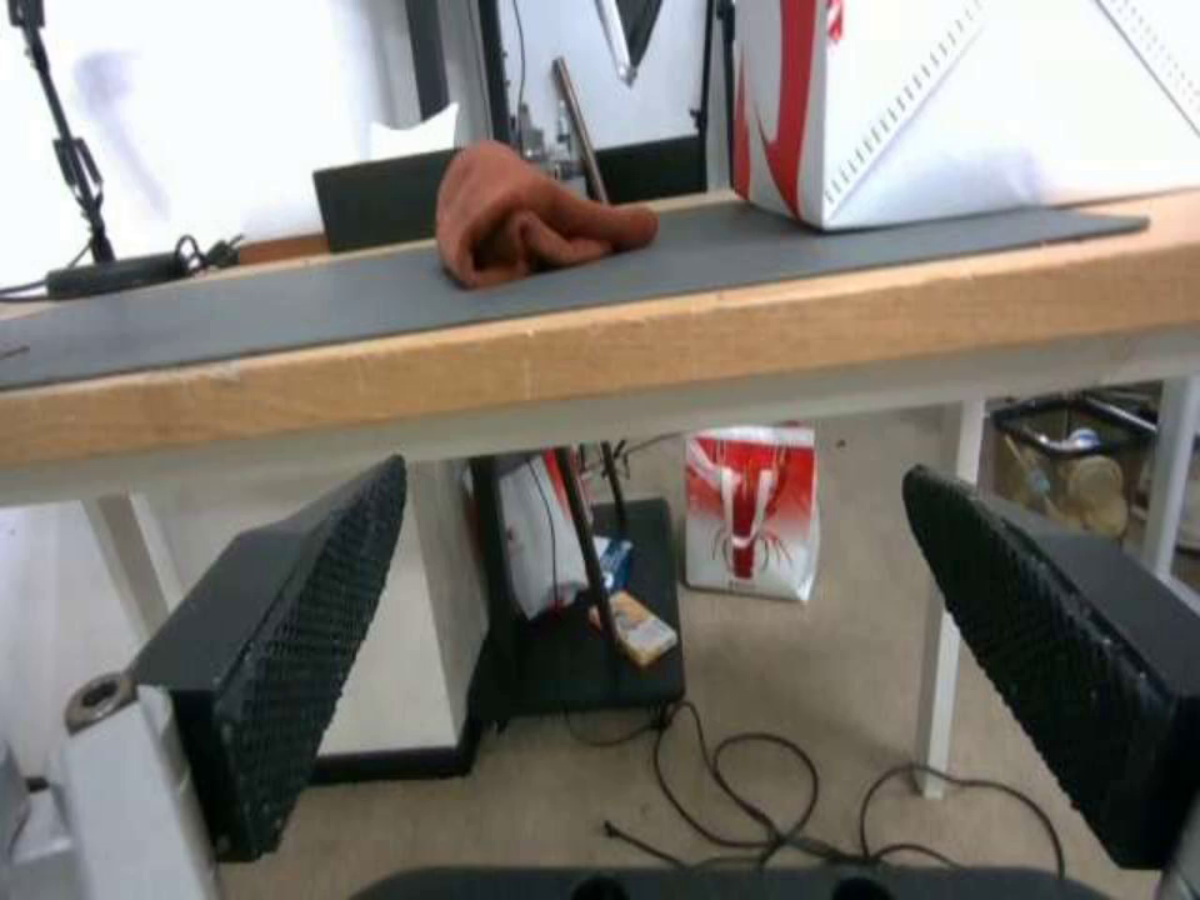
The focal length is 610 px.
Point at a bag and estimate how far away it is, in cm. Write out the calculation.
Pixel: (751, 476)
Edges: (686, 513), (816, 513)
Apparent size = 816 - 686 = 130 px
Physical size ≈ 28.9 cm
Distance = focal length · physical size / apparent size = 610 · 28.9 / 130 = 135.6 cm
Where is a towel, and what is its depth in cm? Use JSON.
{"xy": [510, 223], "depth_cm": 34.5}
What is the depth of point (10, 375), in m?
0.30
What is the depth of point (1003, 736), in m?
1.04
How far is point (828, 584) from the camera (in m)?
1.41
